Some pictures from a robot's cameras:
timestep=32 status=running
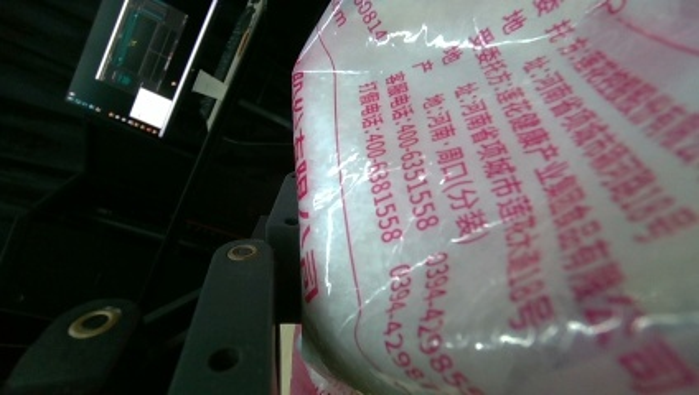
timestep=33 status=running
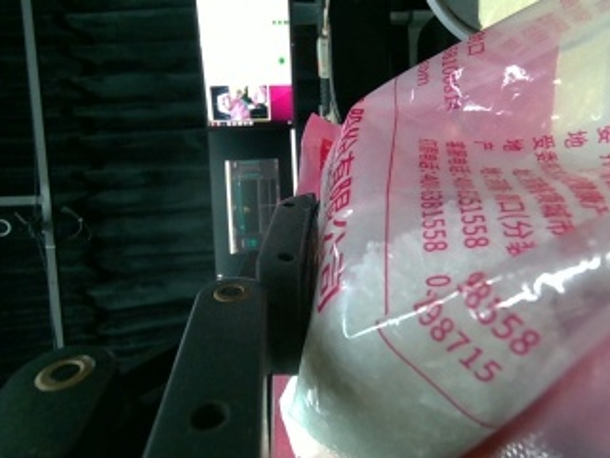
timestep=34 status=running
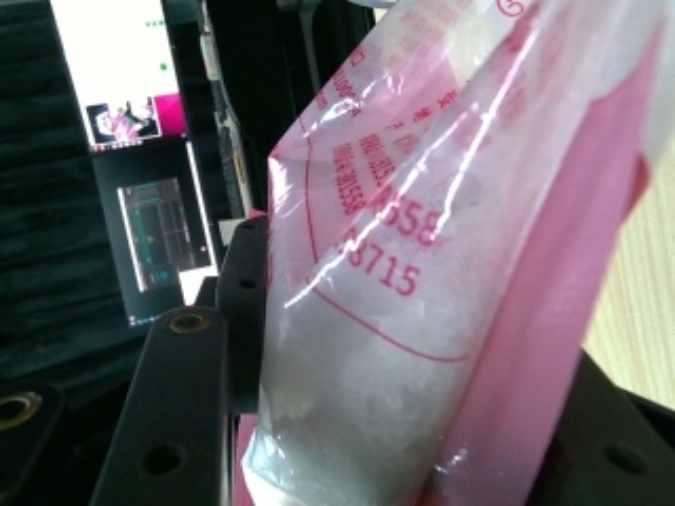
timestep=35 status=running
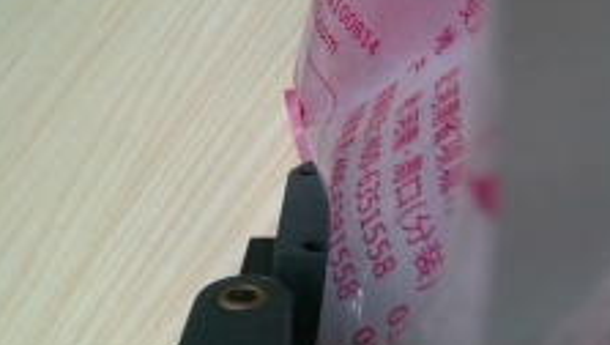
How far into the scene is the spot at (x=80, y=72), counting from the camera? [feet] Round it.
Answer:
1 foot
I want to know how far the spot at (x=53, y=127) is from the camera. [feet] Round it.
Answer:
1 foot
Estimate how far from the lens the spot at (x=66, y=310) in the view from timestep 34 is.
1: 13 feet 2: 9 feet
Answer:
2
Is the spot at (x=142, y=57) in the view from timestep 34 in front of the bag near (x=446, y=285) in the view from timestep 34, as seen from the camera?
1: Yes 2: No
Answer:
2
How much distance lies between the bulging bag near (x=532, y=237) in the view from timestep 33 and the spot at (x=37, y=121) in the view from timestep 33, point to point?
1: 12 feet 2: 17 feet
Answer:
1
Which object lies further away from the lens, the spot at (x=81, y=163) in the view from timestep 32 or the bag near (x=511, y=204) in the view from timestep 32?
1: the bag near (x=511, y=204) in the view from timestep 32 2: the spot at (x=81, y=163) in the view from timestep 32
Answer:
2
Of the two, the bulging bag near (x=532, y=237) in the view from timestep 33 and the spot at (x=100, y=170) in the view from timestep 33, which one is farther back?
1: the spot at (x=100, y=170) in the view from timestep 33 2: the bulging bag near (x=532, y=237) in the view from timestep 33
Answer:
1
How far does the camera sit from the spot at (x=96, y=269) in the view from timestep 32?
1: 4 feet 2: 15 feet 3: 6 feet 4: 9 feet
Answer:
3
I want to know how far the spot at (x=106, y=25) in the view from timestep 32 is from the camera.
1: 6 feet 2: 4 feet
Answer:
1
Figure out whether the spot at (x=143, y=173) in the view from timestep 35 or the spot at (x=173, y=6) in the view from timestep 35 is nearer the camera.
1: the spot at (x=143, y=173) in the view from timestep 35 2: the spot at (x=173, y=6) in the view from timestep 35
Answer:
1
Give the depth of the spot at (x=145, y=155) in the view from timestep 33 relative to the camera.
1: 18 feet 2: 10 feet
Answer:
2
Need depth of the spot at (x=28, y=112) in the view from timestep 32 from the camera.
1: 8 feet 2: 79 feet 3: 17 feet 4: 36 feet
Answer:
1
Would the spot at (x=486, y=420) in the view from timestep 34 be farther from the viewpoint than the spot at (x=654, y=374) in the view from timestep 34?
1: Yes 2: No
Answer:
2
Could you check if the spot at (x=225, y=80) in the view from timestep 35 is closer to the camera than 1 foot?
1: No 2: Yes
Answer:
2
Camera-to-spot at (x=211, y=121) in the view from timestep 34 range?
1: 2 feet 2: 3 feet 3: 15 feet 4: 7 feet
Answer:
4
